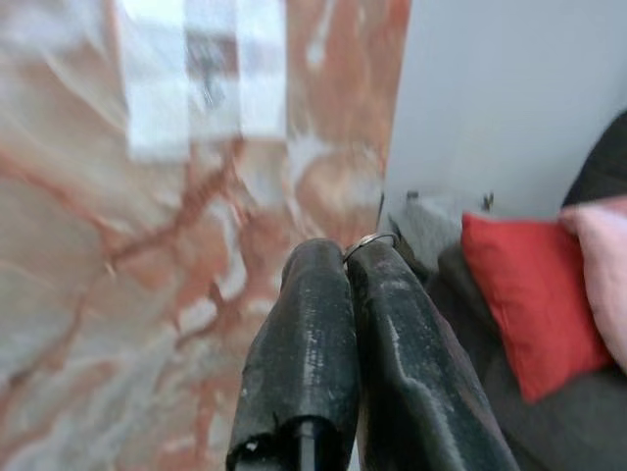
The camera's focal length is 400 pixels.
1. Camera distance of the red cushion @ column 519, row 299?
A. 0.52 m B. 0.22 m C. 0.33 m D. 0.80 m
D. 0.80 m
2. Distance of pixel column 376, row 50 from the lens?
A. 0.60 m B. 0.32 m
B. 0.32 m
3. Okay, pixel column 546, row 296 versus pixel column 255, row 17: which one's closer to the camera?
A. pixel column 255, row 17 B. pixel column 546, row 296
A. pixel column 255, row 17
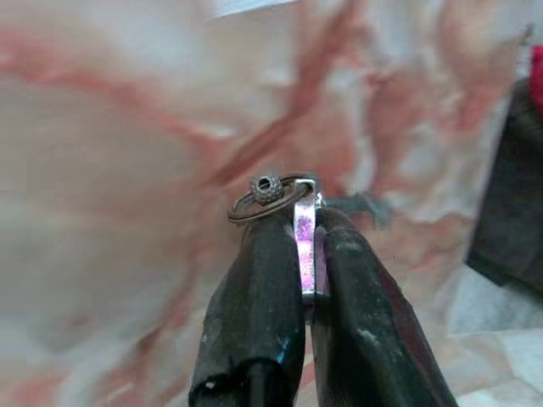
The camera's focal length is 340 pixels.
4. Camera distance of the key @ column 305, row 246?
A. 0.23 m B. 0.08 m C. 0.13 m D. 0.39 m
B. 0.08 m
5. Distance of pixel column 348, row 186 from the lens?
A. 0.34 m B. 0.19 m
B. 0.19 m
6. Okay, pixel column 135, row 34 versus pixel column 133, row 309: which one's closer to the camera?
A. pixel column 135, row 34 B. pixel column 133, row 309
A. pixel column 135, row 34
